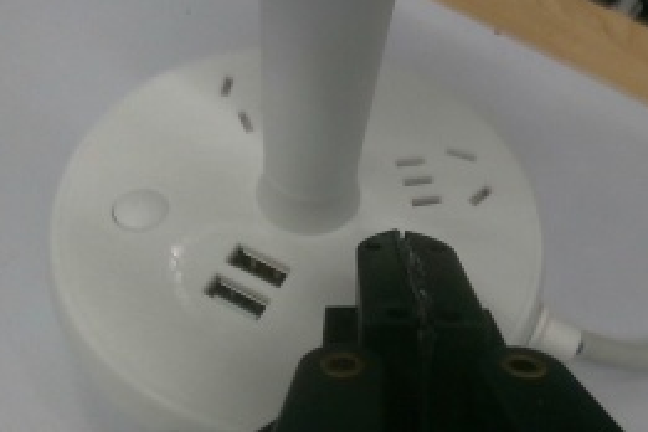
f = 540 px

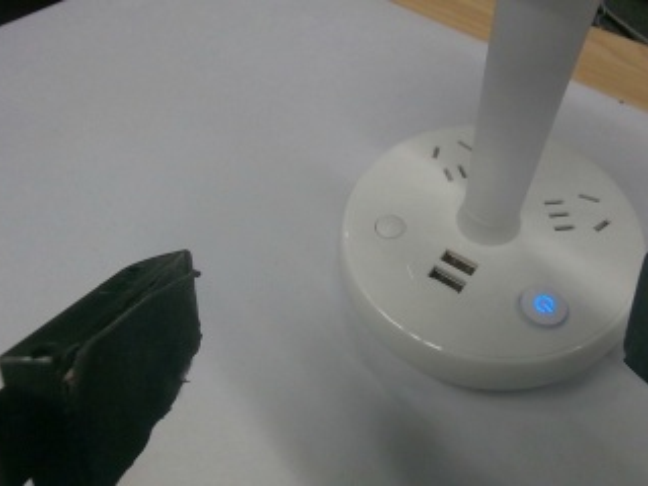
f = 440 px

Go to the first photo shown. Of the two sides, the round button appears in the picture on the left.
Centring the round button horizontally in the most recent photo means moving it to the left.
